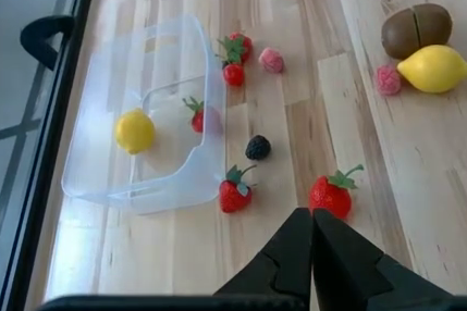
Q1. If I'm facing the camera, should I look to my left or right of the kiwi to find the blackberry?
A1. Right

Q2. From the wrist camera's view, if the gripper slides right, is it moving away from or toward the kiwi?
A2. Toward

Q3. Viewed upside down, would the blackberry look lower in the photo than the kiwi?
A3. No

